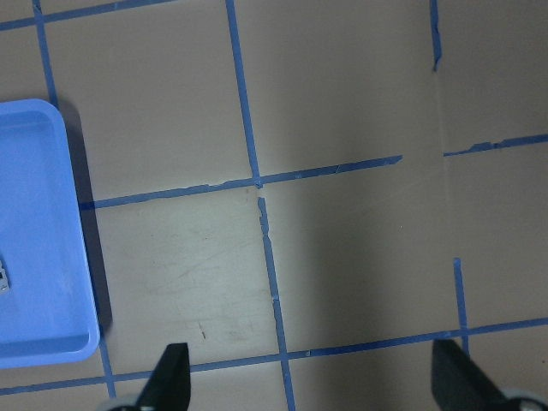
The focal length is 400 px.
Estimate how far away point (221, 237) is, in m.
0.516
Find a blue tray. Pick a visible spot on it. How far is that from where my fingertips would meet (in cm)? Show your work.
Where the fingertips would meet: pixel (306, 349), depth ≈ 16.0 cm
Blue tray: pixel (48, 316), depth ≈ 53.1 cm
Ahead = object depth - fingertip depth = 53.1 - 16.0 = 37.1 cm
Right of the fingertips ≈ -32.0 cm
Down from the fingertips ≈ 9.2 cm
Distance = √(ahead² + right² + down²) = √(37.1² + (-32.0)² + 9.2²) = 49.9 cm
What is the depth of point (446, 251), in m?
0.512
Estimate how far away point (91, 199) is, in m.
0.513
